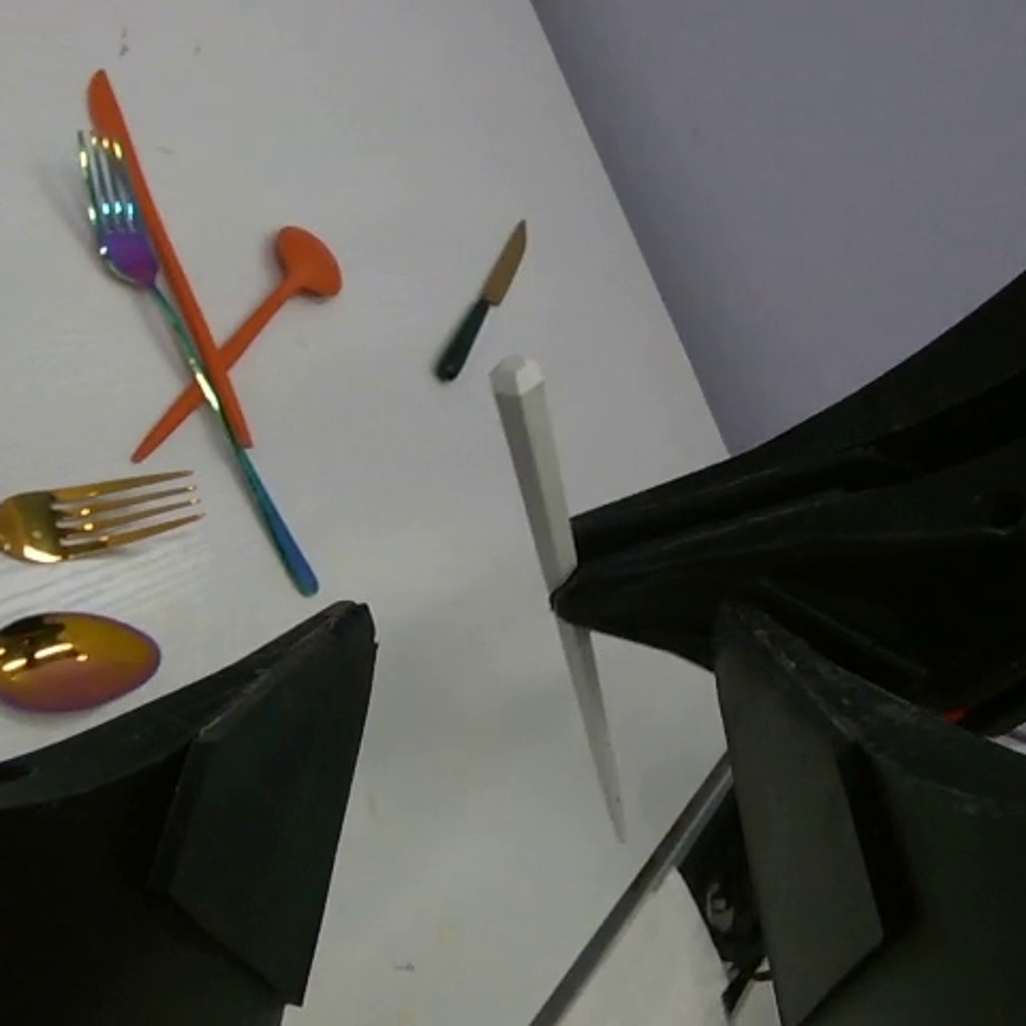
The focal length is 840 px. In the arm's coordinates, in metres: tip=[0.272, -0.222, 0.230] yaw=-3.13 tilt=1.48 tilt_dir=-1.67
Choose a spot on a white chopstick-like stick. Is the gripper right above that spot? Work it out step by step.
White chopstick-like stick: pixel (518, 383)
Spot straight below the gripper: (57, 804)
Gap right in the image ≈ -0.037 m (measured parallel to the ground, though from here the point appears right of the landing spot)
Gap up in the image ≈ 0.012 m
Image right, in the arm's axes = (cos(yaw), sin(yaw)) = (cos(-3.13), sin(-3.13)) = (-1.000, -0.012)
Image up, in the arm's axes = (-sin(yaw), cos(yaw)) = (0.012, -1.000)
Move = gap right × image right + gap up × image up = -0.037 × (-1.000, -0.012) + 0.012 × (0.012, -1.000) = (0.037, -0.012) m
Goal = tip + move = (0.272, -0.222) + (0.037, -0.012) = (0.309, -0.234) m
Length of the move = √(0.037² + (-0.012)²) = 0.039 m
Lined up (within 0.02 m)? 0.039 ≥ 0.02, so no
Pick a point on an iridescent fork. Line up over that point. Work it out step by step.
Iridescent fork: pixel (120, 234)
Spot straight below the gripper: (57, 804)
Gap right in the image ≈ -0.047 m (measured parallel to the ground, though from here the point appears right of the landing spot)
Gap up in the image ≈ 0.224 m
Image right, in the arm's axes = (cos(yaw), sin(yaw)) = (cos(-3.13), sin(-3.13)) = (-1.000, -0.012)
Image up, in the arm's axes = (-sin(yaw), cos(yaw)) = (0.012, -1.000)
Move = gap right × image right + gap up × image up = -0.047 × (-1.000, -0.012) + 0.224 × (0.012, -1.000) = (0.050, -0.223) m
Goal = tip + move = (0.272, -0.222) + (0.050, -0.223) = (0.322, -0.445) m
Length of the move = √(0.050² + (-0.223)²) = 0.229 m
Lined up before moving (within 0.02 m)? 0.229 ≥ 0.02, so no
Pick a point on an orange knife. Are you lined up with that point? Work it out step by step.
Orange knife: pixel (105, 116)
Spot straight below the gripper: (57, 804)
Gap right in the image ≈ -0.070 m (measured parallel to the ground, though from here the point appears right of the landing spot)
Gap up in the image ≈ 0.284 m
Image right, in the arm's axes = (cos(yaw), sin(yaw)) = (cos(-3.13), sin(-3.13)) = (-1.000, -0.012)
Image up, in the arm's axes = (-sin(yaw), cos(yaw)) = (0.012, -1.000)
Move = gap right × image right + gap up × image up = -0.070 × (-1.000, -0.012) + 0.284 × (0.012, -1.000) = (0.073, -0.283) m
Goal = tip + move = (0.272, -0.222) + (0.073, -0.283) = (0.345, -0.505) m
Length of the move = √(0.073² + (-0.283)²) = 0.292 m
Lined up (within 0.02 m)? 0.292 ≥ 0.02, so no
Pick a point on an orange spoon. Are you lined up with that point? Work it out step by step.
Orange spoon: pixel (308, 268)
Spot straight below the gripper: (57, 804)
Gap right in the image ≈ 0.035 m
Gap up in the image ≈ 0.269 m
Image right, in the arm's axes = (cos(yaw), sin(yaw)) = (cos(-3.13), sin(-3.13)) = (-1.000, -0.012)
Image up, in the arm's axes = (-sin(yaw), cos(yaw)) = (0.012, -1.000)
Move = gap right × image right + gap up × image up = 0.035 × (-1.000, -0.012) + 0.269 × (0.012, -1.000) = (-0.032, -0.269) m
Goal = tip + move = (0.272, -0.222) + (-0.032, -0.269) = (0.240, -0.491) m
Length of the move = √((-0.032)² + (-0.269)²) = 0.271 m
Lined up (within 0.02 m)? 0.271 ≥ 0.02, so no
